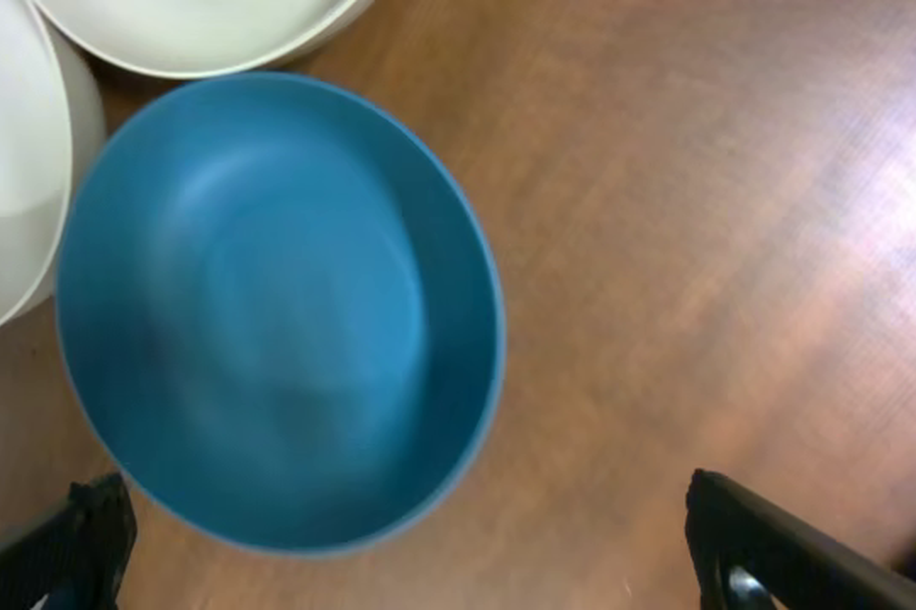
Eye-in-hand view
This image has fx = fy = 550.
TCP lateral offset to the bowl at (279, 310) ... 6 centimeters to the left
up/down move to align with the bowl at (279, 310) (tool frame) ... 5 centimeters down
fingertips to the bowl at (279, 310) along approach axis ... 18 centimeters
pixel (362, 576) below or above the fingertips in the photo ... below
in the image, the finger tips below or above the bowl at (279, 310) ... below
